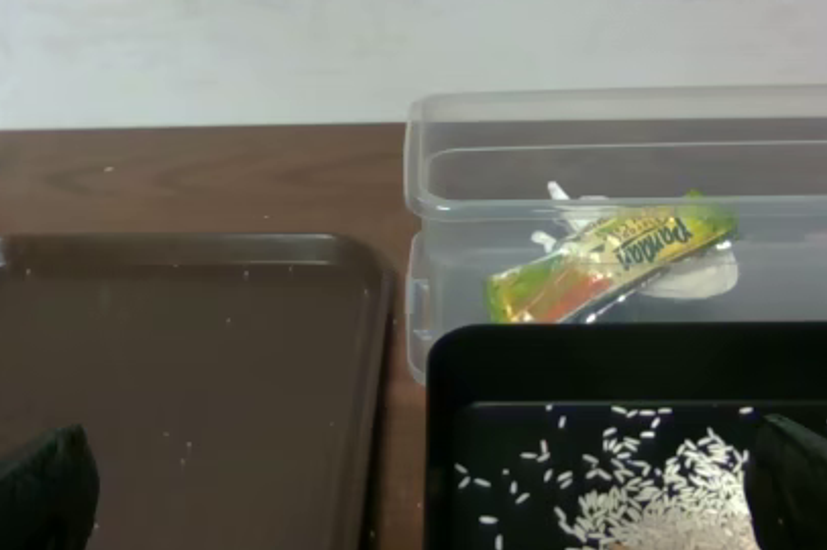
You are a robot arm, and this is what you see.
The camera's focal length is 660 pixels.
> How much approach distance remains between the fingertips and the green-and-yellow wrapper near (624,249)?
0.245 m
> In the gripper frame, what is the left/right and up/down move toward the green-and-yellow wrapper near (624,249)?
0.113 m right, 0.080 m down
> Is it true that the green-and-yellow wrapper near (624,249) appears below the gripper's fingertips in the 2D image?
no
